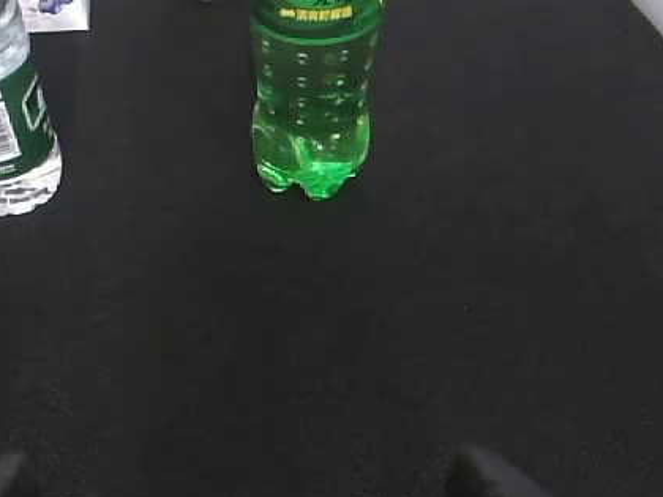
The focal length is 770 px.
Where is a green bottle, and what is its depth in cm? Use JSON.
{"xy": [316, 93], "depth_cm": 37.0}
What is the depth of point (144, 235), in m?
0.401
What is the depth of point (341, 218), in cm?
41.3
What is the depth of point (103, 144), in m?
0.447
